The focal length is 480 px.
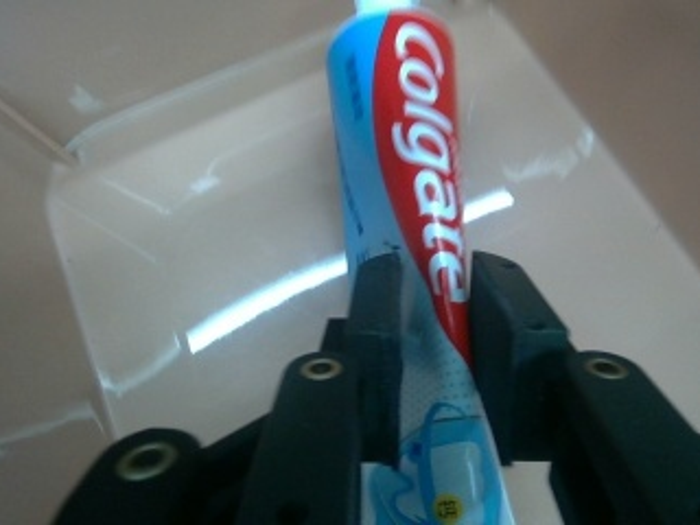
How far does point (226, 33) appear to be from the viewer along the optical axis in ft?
0.532

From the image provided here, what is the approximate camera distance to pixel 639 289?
13.9 centimetres

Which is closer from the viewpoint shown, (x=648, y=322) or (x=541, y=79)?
(x=648, y=322)

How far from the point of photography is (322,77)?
17.3 cm

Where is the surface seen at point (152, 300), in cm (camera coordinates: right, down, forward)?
(-6.2, 1.2, 15.5)

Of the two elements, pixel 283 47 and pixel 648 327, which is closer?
pixel 648 327

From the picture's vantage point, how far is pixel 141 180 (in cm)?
16.8

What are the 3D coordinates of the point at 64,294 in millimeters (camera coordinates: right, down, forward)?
(-90, 10, 158)

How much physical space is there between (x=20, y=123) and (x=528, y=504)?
18.1cm

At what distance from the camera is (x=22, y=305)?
0.153m

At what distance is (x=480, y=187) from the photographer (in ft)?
0.507

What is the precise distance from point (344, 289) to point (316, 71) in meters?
0.083

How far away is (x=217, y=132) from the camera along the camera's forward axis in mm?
171

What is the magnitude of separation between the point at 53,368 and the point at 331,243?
0.297ft

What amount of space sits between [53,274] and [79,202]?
0.026 m

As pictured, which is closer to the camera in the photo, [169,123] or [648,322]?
[648,322]

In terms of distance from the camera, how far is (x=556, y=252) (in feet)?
0.476
